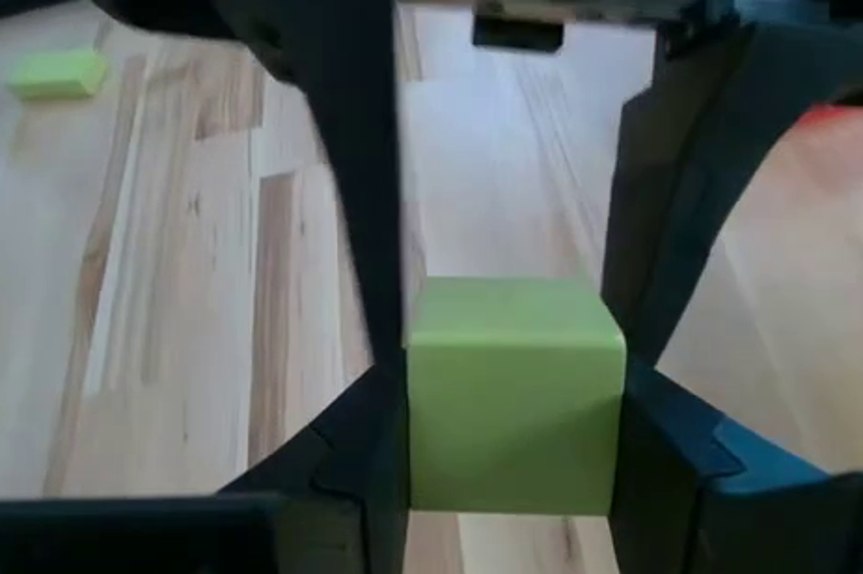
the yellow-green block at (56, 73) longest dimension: 64 mm.
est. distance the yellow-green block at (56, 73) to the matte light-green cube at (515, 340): 433 mm.
